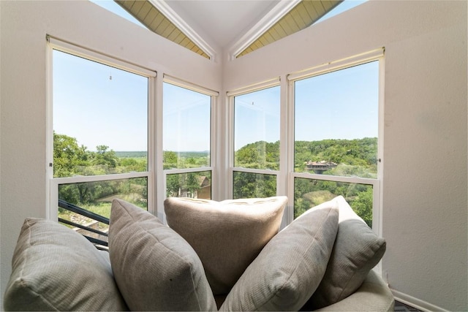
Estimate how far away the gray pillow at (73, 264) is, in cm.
54.7
